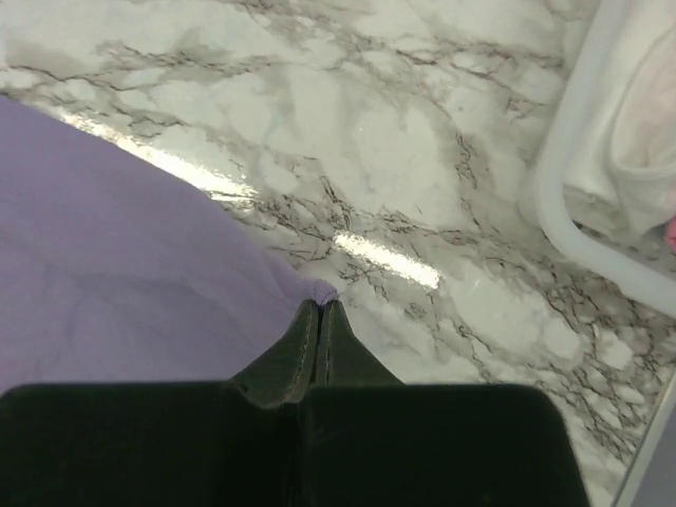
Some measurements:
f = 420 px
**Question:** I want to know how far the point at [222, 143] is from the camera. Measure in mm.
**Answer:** Roughly 292mm from the viewpoint.

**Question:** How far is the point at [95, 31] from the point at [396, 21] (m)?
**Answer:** About 0.214m apart.

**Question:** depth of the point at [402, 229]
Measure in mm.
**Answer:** 299mm or so.

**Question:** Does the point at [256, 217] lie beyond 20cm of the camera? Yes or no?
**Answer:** Yes

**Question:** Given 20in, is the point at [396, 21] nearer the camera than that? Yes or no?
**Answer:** Yes

